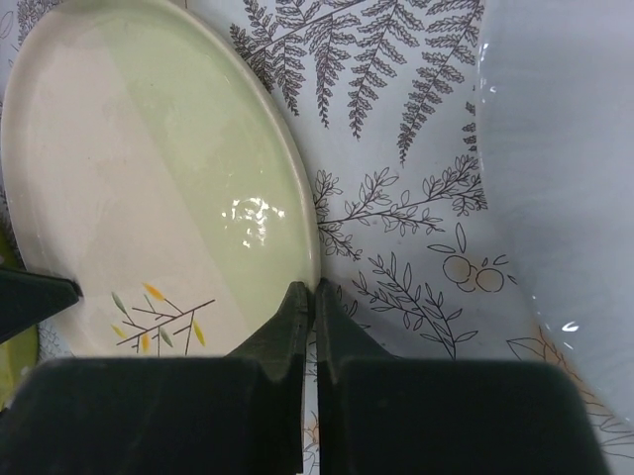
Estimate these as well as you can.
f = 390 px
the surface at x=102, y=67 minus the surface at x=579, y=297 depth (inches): 3.8
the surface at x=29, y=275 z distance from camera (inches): 8.4
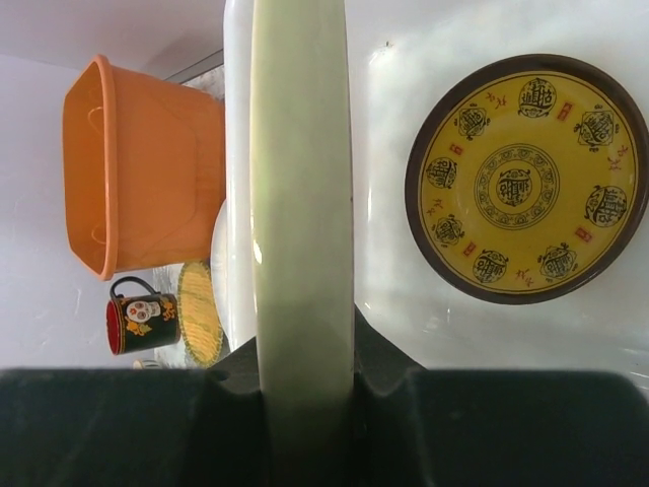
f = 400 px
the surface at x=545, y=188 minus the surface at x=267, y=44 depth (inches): 6.7
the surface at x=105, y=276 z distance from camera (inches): 19.0
